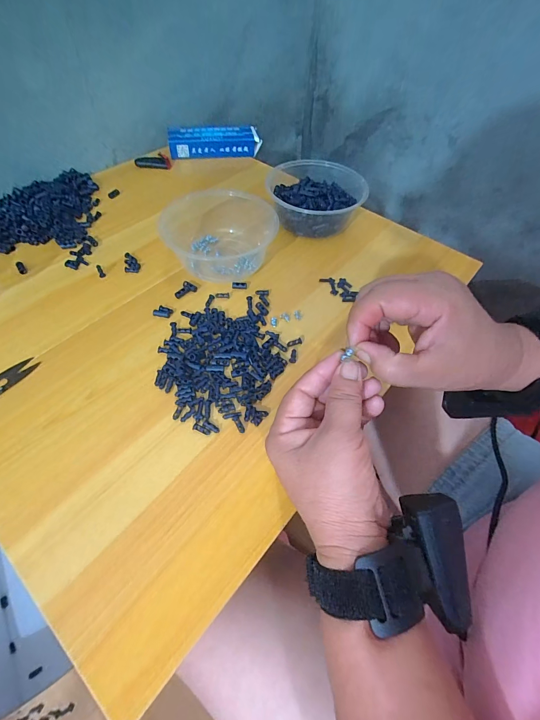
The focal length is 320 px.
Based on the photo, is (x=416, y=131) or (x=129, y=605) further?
(x=416, y=131)

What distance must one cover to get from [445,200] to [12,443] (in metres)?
0.946

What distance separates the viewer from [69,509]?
0.254 metres

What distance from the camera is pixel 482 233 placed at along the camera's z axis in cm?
76.8

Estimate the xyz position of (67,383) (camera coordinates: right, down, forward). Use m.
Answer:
(-0.200, 0.023, 0.315)

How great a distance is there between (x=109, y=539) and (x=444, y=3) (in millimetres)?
938

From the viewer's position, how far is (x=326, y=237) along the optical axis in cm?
46.6

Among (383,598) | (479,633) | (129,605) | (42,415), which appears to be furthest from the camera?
(42,415)

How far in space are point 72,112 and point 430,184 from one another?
0.748 m

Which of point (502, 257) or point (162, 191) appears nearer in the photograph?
point (162, 191)

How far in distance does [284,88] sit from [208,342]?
72.8 cm

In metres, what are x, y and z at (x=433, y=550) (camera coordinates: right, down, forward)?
(0.097, 0.114, 0.188)

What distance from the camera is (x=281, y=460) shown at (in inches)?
7.96

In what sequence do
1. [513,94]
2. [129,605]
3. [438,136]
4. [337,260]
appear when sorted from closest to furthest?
[129,605]
[337,260]
[513,94]
[438,136]

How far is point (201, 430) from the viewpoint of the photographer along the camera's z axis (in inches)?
11.48

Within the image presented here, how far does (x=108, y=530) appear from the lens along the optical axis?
0.807ft

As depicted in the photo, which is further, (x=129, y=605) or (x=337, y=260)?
(x=337, y=260)

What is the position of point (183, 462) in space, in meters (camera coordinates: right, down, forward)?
(-0.075, 0.090, 0.276)

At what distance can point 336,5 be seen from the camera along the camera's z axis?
0.628 m

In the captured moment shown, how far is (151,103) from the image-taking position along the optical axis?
0.591 meters

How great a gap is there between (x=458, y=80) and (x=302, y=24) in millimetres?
334

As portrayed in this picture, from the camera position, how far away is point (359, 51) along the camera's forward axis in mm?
723

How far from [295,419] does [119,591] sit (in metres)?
0.176
